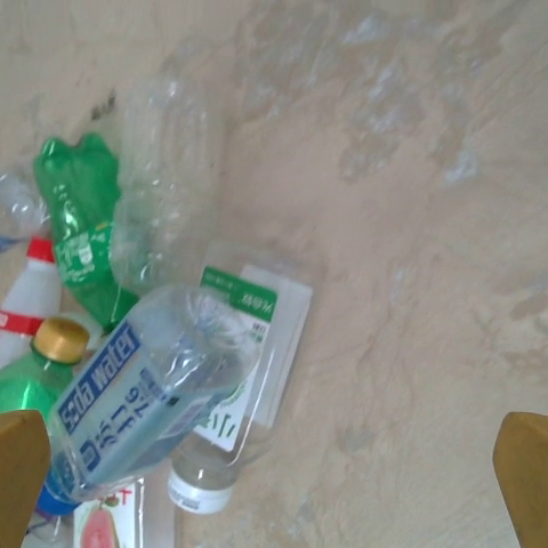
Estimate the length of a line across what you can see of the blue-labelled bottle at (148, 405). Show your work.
Real span ≈ 6.4 cm
Edges: (100, 350), (179, 441)
Span in pixels = √((179 - 100)² + (441 - 350)²) = 121 px
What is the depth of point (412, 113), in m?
0.249
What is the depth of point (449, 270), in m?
0.237
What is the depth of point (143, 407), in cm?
20.4
